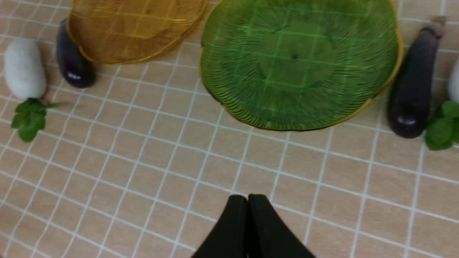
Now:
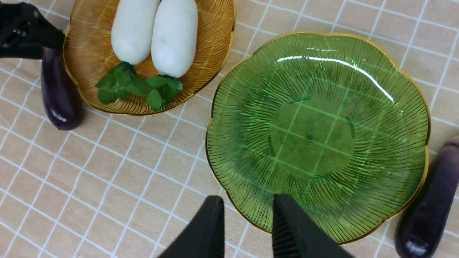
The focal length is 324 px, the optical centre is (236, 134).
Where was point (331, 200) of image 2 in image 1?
[321, 103]
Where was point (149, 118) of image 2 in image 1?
[149, 69]
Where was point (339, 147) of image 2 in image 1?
[322, 59]
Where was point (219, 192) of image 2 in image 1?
[219, 117]
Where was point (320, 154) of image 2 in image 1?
[307, 68]
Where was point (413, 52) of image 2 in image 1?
out of view
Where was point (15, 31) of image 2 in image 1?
moved
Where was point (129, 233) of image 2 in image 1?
[139, 169]
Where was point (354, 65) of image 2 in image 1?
out of view
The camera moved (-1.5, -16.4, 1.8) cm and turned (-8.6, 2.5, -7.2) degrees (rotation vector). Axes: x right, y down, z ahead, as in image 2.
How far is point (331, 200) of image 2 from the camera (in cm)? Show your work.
Match in image 1: (321, 103)
Lens distortion: small
With the camera's turn undone = (321, 103) rotated by (8.6, -2.5, 7.2) degrees = (314, 64)
Disparity in y = 64 - 200 = -136 px
Pixels from centre = 64 - 134 = -70 px
Depth = (focal length * move down - pixels from centre * move ahead) / disparity = (324 * (-16.4) - (-70) * 1.8) / (-136) = (-5313.6 - (-126)) / (-136) = -5187.6 / (-136) = 38.1 cm
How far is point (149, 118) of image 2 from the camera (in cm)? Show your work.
Match in image 1: (149, 69)
Lens distortion: small
With the camera's turn undone = (149, 69) rotated by (8.6, -2.5, 7.2) degrees = (142, 3)
Disparity in y = 3 - 118 = -115 px
Pixels from centre = 3 - 134 = -131 px
Depth = (focal length * move down - pixels from centre * move ahead) / disparity = (324 * (-16.4) - (-131) * 1.8) / (-115) = (-5313.6 - (-235.8)) / (-115) = -5077.8 / (-115) = 44.2 cm
